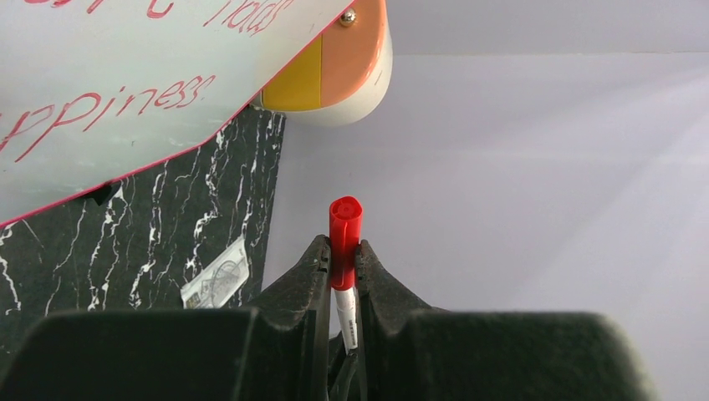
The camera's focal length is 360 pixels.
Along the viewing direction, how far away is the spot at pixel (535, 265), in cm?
Close to 67.0 cm.
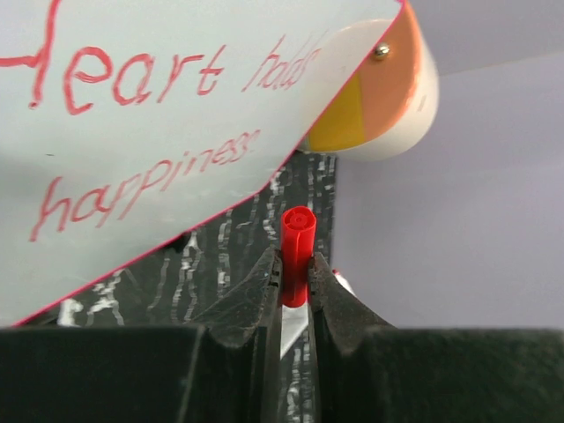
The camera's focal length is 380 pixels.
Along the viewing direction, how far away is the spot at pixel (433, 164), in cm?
Close to 76.9 cm.
